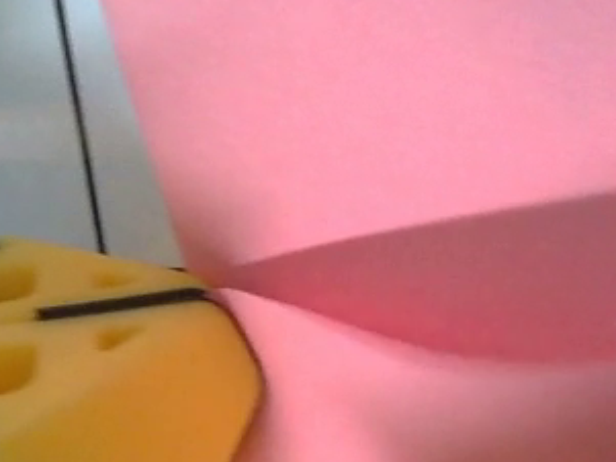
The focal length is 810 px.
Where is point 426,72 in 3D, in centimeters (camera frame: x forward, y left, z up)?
(7.7, -1.1, 1.5)

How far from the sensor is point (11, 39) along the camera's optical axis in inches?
6.59

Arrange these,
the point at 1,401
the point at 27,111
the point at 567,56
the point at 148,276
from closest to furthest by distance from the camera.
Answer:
the point at 567,56
the point at 1,401
the point at 148,276
the point at 27,111

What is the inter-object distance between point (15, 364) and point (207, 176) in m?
0.04

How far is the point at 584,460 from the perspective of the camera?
0.07m

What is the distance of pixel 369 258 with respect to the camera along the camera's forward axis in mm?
86

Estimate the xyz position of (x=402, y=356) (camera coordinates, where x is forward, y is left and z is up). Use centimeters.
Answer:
(8.3, -1.0, -1.3)

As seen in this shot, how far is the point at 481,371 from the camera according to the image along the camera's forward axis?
7.4cm

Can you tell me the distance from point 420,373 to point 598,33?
0.119ft

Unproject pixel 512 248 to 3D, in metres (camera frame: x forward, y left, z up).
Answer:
(0.071, -0.018, -0.002)

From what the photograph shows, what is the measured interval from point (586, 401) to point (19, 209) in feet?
0.47

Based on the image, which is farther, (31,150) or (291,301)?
(31,150)

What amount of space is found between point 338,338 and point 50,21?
0.09 meters

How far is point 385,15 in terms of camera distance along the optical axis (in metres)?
0.08

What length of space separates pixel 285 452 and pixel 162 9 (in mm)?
62

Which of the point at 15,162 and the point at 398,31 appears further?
the point at 15,162

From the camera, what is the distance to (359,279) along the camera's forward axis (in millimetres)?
88

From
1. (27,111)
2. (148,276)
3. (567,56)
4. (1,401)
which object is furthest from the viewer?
(27,111)

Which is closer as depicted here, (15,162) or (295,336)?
(295,336)

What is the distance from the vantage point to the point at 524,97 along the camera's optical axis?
0.07 m

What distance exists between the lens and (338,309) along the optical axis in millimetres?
91

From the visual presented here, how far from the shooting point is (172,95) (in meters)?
0.12

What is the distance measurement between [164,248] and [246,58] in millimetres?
39
